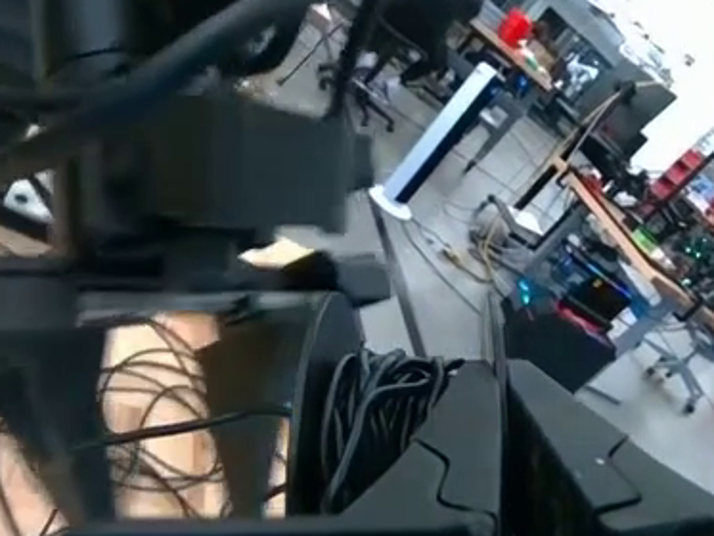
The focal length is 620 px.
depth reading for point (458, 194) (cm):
445.0
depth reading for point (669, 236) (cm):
330.1
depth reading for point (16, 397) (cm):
18.7
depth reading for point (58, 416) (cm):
18.0
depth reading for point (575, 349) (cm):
277.6
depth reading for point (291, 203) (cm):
17.7
